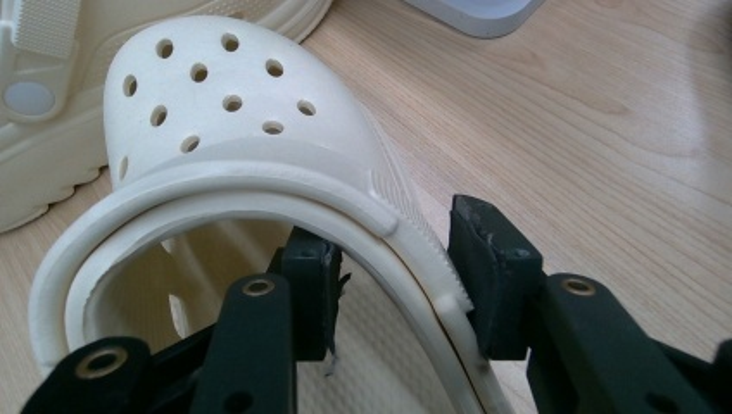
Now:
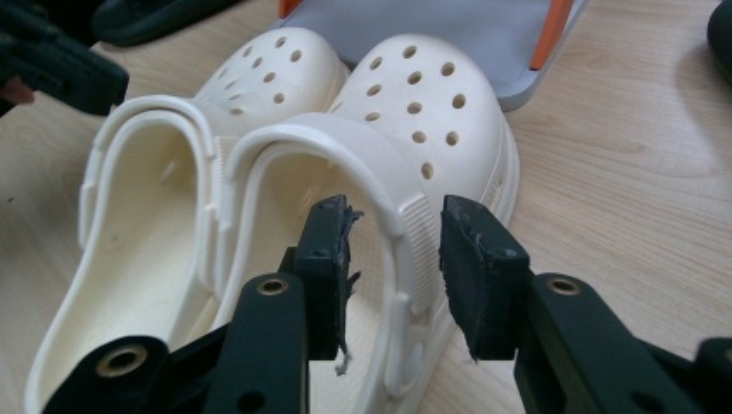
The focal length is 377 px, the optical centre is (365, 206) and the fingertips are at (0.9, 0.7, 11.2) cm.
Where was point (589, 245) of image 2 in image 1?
[531, 210]
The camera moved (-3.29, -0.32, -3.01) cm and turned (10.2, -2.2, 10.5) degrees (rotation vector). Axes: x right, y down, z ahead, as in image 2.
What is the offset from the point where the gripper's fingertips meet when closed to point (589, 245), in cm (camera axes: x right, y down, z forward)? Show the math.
Same point in image 1: (531, 210)
Lens distortion: small
With the camera's turn undone = (531, 210) rotated by (-10.2, 2.2, -10.5) degrees = (555, 245)
Shift in x = 555 − 589 = -34 px
Pixels from centre = 555 − 365 = 190 px
Depth = (focal length × move right − pixels from centre × move ahead) / shift = (377 × (-3.29) − 190 × (-3.01)) / (-34) = (-1240.33 − (-571.9)) / (-34) = -668.43 / (-34) = 19.7 cm
Right of the camera ≈ 11.9 cm
Down from the camera ≈ 2.1 cm
Offset = (right, down, depth) − fingertips = (11.9, 2.1, 19.7) − (0.9, 0.7, 11.2) = (11.0, 1.4, 8.5) cm
Would the fingertips close on that exact spot? no
